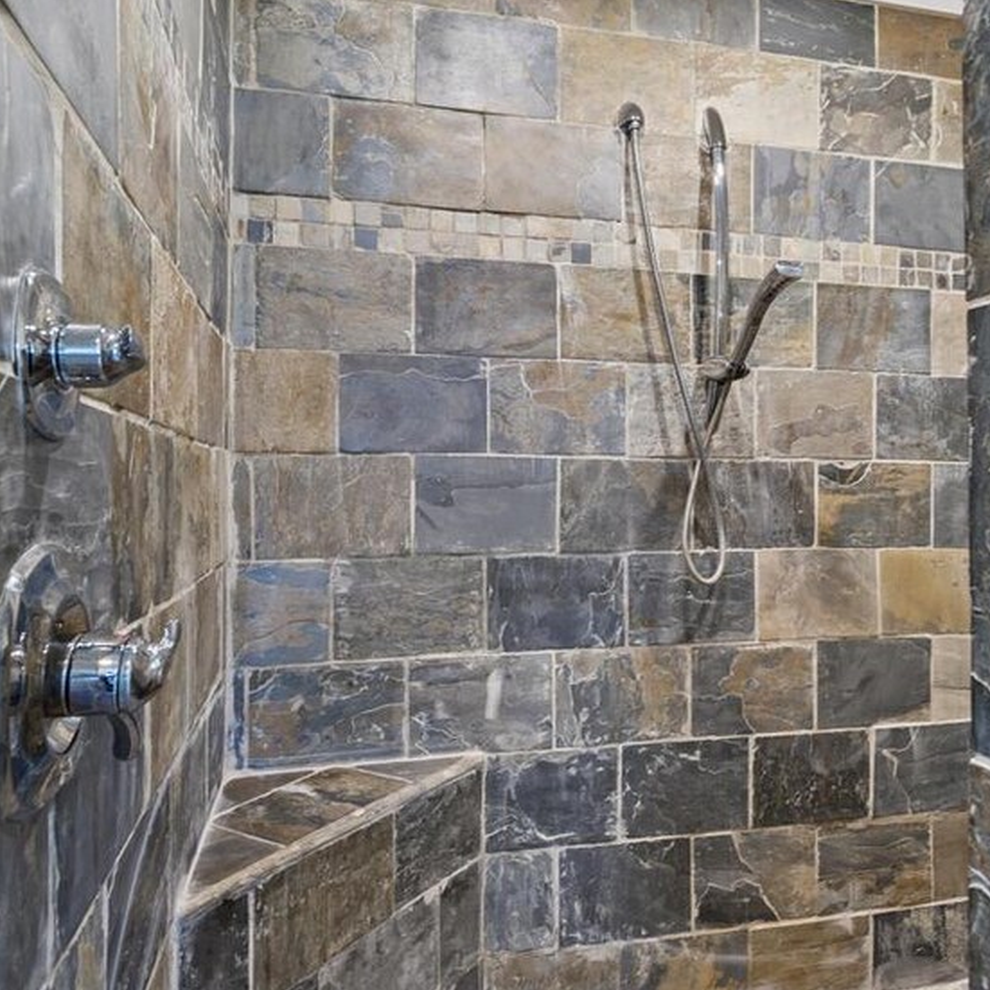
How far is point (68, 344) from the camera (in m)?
0.563
